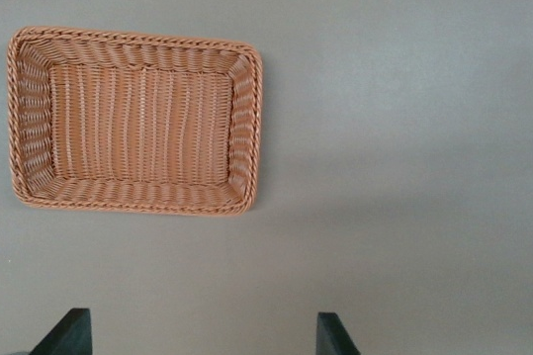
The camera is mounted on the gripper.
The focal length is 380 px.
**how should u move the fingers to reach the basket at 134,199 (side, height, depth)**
Left: 13.0 centimeters, up: 1.0 centimeters and forward: 40.8 centimeters.

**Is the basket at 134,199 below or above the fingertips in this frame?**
Above.

